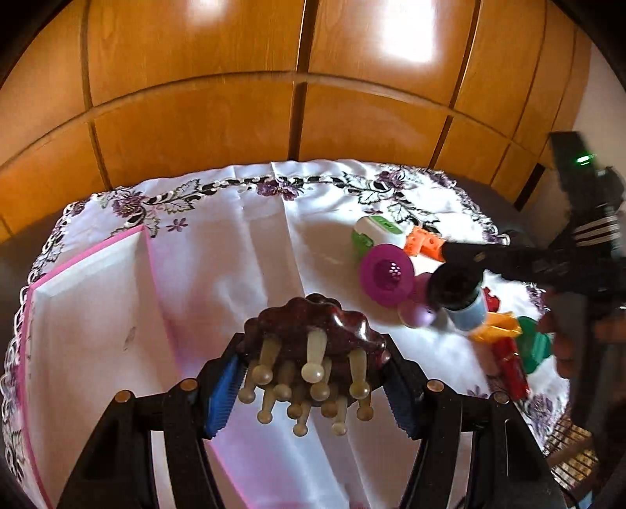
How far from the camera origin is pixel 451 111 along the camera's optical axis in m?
0.429

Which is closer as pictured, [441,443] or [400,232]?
[441,443]

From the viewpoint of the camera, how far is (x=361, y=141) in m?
0.455

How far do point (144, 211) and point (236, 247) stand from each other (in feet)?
0.546

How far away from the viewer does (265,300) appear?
8.26 inches

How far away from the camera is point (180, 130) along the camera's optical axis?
31.7cm

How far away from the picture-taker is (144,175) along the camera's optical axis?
0.347 meters

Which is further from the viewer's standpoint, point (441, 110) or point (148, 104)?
point (441, 110)

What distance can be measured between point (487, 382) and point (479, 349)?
0.040 m

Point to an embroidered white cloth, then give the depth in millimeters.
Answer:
(250, 242), 252 millimeters

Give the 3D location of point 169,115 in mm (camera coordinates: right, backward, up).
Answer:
(-239, -287, 265)

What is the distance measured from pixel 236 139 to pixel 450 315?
1.401ft

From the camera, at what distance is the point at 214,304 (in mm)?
197

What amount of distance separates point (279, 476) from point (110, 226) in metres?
0.346

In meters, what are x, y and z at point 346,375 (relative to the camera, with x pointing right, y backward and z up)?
(0.013, -0.085, -0.039)

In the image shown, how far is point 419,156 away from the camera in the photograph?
523mm

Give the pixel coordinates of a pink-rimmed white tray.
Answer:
[90, 298]

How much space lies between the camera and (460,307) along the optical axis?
181 millimetres

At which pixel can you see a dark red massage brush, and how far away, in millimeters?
[313,329], 81 millimeters

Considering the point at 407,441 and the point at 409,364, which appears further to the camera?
the point at 407,441
